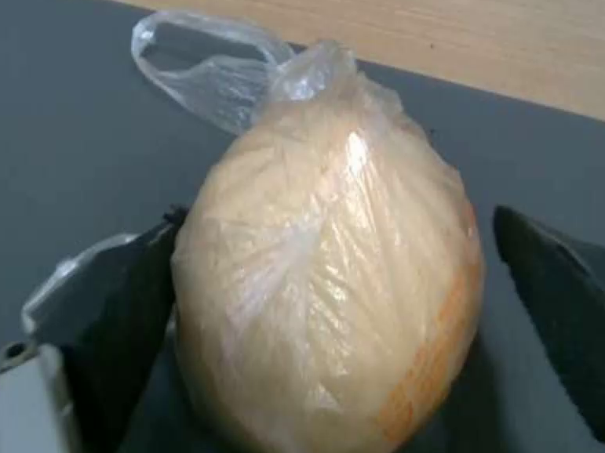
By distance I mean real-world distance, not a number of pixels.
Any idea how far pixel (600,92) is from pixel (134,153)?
24.6 cm
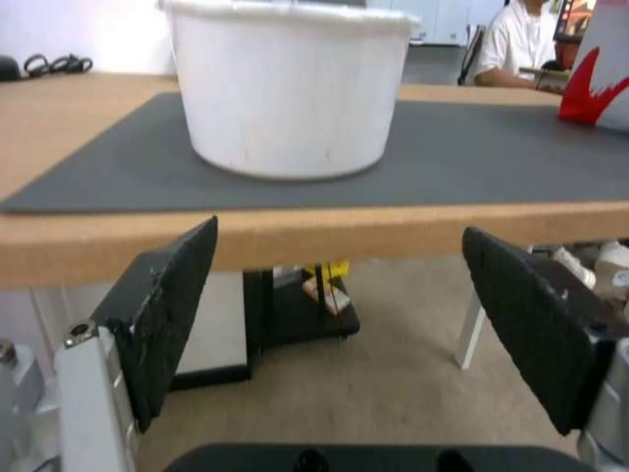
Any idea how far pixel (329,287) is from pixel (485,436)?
67.1 cm
